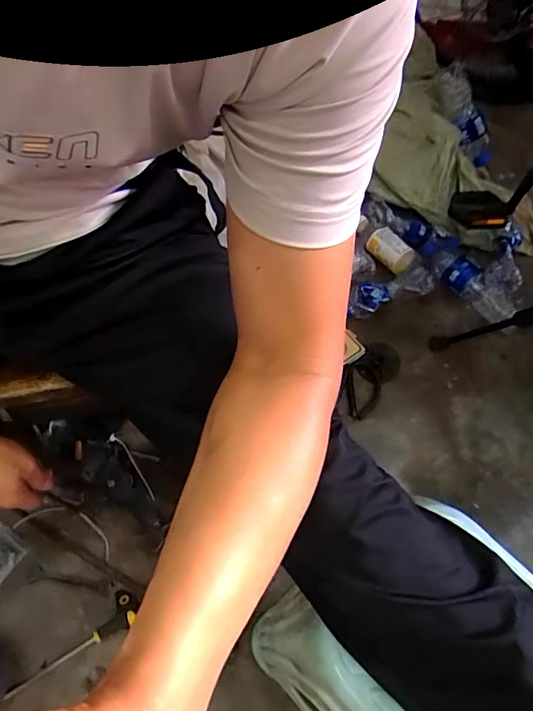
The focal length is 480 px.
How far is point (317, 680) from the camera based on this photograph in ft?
1.461

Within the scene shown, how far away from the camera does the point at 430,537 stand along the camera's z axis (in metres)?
0.411

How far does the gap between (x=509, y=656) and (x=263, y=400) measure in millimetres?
275

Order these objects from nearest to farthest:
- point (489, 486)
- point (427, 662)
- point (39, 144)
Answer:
point (39, 144)
point (427, 662)
point (489, 486)

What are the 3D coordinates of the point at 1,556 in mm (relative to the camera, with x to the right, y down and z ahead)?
(-365, 277, 666)

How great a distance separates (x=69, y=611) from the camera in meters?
0.632

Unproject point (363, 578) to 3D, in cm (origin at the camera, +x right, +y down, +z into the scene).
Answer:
(7.6, 17.7, 38.2)

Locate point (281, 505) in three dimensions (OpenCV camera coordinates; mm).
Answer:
(9, 90, 290)

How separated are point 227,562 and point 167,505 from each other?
46.3 centimetres

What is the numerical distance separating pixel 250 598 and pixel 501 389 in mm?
719

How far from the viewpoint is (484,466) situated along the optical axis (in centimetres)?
74.2

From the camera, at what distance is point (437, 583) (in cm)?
38.7

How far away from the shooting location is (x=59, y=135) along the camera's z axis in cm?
24.6

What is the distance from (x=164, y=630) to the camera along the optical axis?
23.7cm

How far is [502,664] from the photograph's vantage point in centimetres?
35.6

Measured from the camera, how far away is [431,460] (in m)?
0.759

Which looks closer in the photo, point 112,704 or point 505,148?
point 112,704

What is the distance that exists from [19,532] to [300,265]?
0.619m

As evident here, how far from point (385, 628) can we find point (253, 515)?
0.194 meters

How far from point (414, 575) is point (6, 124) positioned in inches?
16.04

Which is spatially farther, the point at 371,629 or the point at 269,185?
the point at 371,629

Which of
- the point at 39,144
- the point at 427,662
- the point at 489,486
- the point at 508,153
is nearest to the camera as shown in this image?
the point at 39,144

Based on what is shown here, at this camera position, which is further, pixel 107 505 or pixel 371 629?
pixel 107 505
